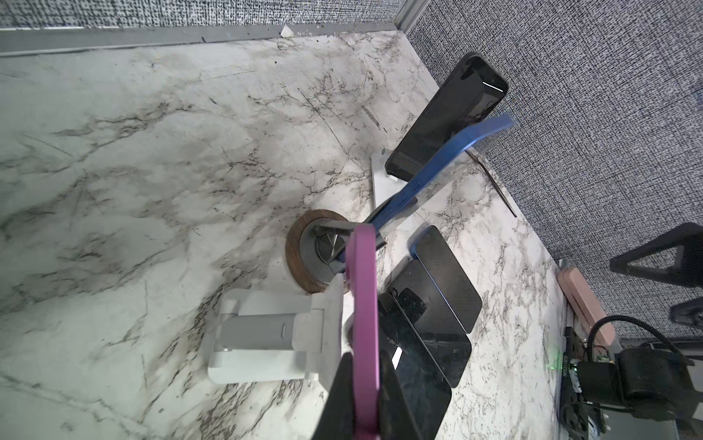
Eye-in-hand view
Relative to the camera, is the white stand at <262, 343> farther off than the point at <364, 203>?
Nope.
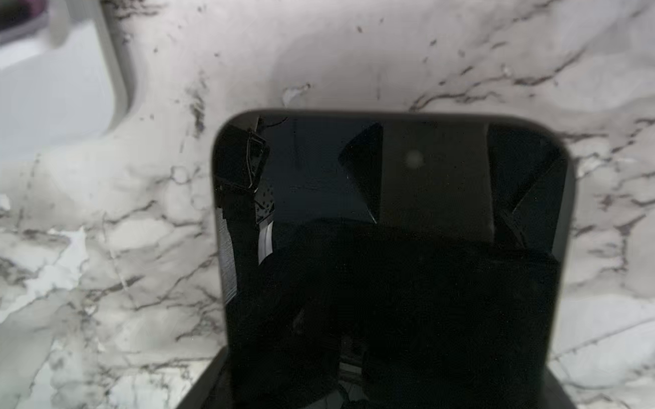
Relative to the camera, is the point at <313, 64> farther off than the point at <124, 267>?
Nope.
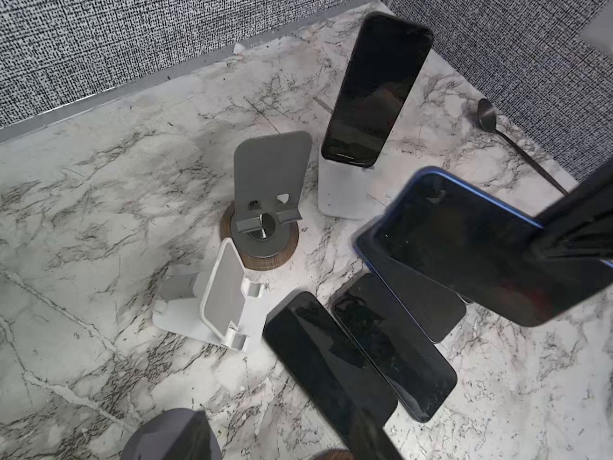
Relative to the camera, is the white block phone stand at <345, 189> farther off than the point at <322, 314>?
Yep.
